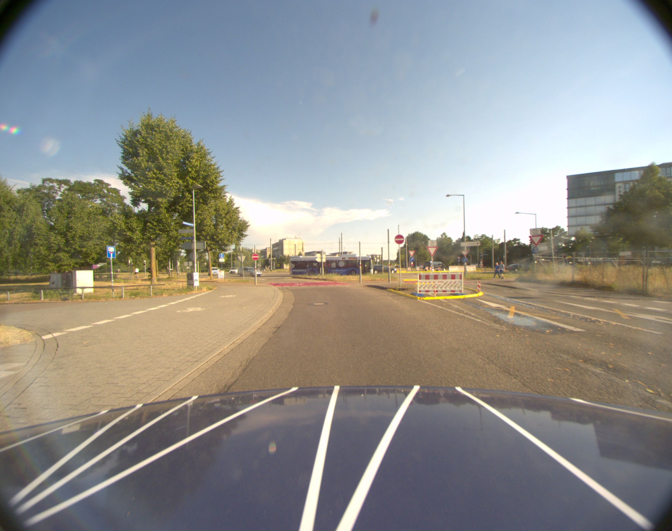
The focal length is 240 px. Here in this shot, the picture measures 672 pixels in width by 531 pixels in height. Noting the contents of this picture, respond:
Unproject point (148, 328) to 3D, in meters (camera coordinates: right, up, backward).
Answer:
(-5.27, -1.68, -6.58)

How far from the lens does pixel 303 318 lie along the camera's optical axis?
769 cm

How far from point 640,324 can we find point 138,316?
15.2 metres

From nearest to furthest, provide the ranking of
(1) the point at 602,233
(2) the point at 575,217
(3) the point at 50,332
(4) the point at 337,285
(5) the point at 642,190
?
(3) the point at 50,332 → (4) the point at 337,285 → (5) the point at 642,190 → (1) the point at 602,233 → (2) the point at 575,217

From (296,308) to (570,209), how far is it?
101020mm

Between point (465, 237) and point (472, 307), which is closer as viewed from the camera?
point (472, 307)

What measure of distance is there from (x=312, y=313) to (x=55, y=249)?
3074cm

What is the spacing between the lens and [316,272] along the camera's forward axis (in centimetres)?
3395

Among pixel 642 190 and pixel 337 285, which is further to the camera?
pixel 642 190

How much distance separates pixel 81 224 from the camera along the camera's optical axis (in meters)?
24.6

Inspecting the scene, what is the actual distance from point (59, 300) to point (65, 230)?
18812 mm

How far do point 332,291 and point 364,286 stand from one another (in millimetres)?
4850

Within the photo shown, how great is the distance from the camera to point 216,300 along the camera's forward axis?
11717mm

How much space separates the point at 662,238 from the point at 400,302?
144 feet

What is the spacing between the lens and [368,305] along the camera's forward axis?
33.1ft

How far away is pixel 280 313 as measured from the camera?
27.7 feet

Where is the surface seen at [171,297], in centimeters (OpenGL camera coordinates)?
(-947, -165, -1348)

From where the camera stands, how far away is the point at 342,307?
914 cm

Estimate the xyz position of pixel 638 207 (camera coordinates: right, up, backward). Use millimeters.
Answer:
(40119, 8088, -31475)

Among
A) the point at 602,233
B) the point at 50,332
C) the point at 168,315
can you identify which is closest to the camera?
the point at 50,332

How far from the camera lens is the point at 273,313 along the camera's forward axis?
8.60 metres

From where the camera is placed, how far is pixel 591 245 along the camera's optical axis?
62014 millimetres

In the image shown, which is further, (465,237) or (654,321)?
(465,237)
